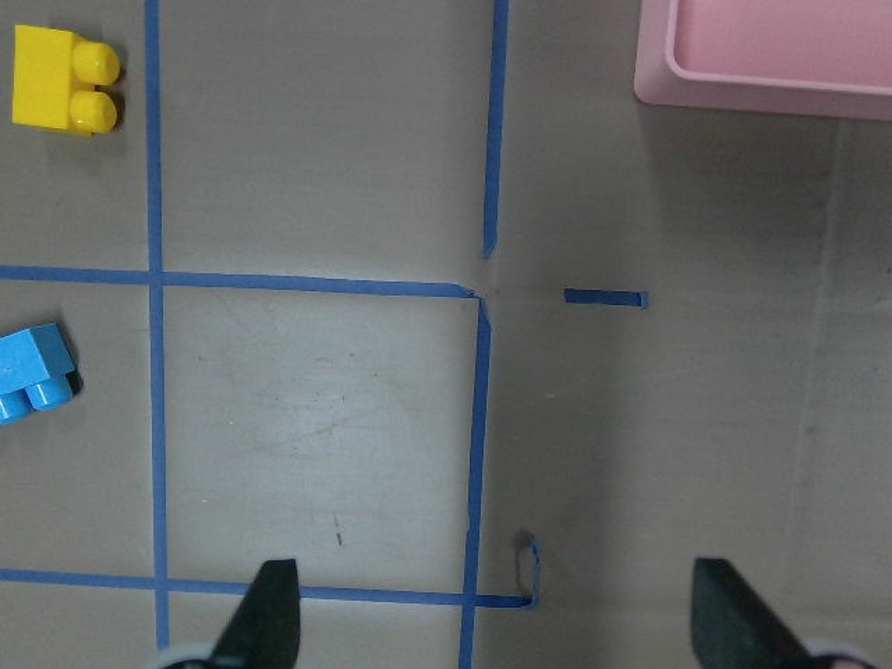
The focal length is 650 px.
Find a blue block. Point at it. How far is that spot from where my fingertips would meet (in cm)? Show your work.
Where the fingertips would meet: at (499, 569), depth ≈ 16.0 cm
Blue block: at (35, 358), depth ≈ 44.8 cm
Forward = object depth - fingertip depth = 44.8 - 16.0 = 28.8 cm
Right of the fingertips ≈ -30.0 cm
Down from the fingertips ≈ -4.2 cm
Straight-line distance = sqrt(forward^2 + right^2 + down^2) = sqrt(28.8^2 + (-30.0)^2 + (-4.2)^2) = 41.8 cm
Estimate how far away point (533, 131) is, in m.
0.450
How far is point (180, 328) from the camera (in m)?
0.474
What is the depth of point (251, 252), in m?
0.465
